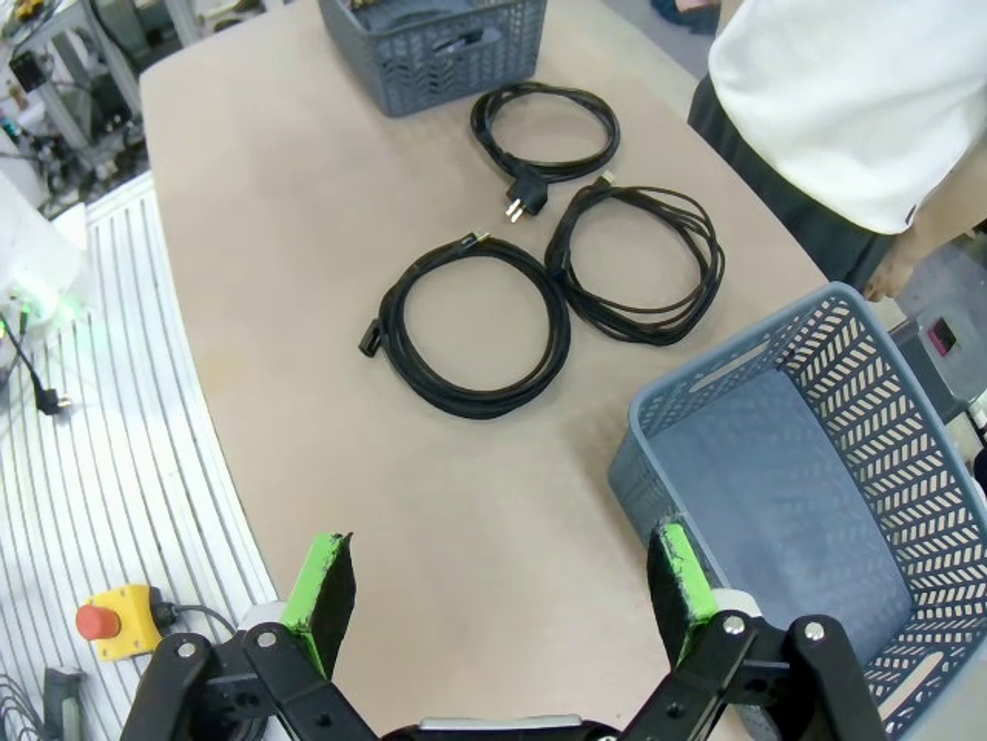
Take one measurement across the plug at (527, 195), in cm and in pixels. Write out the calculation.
True span ≈ 3.6 cm
Edges: (507, 194), (546, 197)
Apparent span = sqrt((546 - 507)^2 + (197 - 194)^2) = 39 px
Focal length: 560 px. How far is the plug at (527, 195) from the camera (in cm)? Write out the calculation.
Distance from the camera = focal length * true span / apparent span = 560 * 3.6 / 39 = 51.7 cm
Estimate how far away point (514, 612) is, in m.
0.39
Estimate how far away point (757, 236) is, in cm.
53.1
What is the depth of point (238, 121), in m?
0.59
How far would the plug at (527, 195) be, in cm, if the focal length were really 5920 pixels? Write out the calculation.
Distance from the camera = focal length * true span / apparent span = 5920 * 3.6 / 39 = 546.5 cm
